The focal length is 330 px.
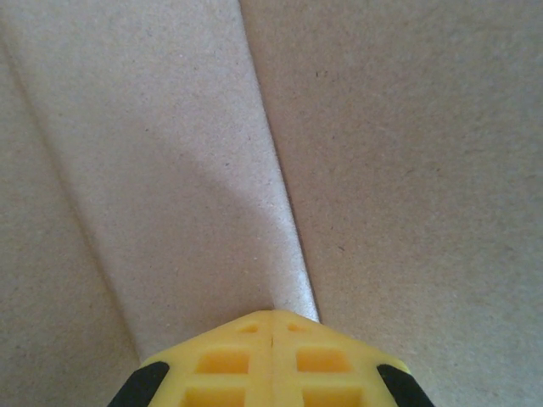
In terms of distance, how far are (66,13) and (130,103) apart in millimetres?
24

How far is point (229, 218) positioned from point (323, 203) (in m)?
0.026

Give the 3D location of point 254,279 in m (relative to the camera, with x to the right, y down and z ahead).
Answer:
(-0.004, 0.022, 0.096)

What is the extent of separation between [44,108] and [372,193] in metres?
0.081

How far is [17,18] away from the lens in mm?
75

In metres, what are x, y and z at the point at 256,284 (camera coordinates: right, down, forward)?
(-0.003, 0.023, 0.096)

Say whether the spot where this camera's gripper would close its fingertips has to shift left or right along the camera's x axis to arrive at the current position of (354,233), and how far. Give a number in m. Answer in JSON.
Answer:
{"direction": "right", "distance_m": 0.020}

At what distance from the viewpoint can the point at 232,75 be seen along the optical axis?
0.078 m

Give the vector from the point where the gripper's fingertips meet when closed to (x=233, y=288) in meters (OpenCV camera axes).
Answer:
(-0.011, -0.011, 0.002)

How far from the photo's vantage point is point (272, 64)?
0.077 meters

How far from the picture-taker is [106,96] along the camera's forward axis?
0.261 ft

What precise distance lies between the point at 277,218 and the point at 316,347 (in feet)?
0.115

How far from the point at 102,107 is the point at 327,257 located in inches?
2.66

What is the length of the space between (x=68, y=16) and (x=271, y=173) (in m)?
0.060

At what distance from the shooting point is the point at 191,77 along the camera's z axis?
0.078 m

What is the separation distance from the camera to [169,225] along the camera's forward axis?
0.091m

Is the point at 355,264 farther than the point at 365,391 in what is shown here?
Yes

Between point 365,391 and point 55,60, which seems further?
point 55,60

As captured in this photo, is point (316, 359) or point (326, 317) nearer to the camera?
point (316, 359)

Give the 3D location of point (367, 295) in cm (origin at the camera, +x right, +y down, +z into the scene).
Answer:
(2.6, 2.4, 8.7)

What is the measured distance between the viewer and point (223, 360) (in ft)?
0.235

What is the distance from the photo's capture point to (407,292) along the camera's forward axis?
84 mm

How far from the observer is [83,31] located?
0.076 meters

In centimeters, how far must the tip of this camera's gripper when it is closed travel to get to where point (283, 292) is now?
1.0
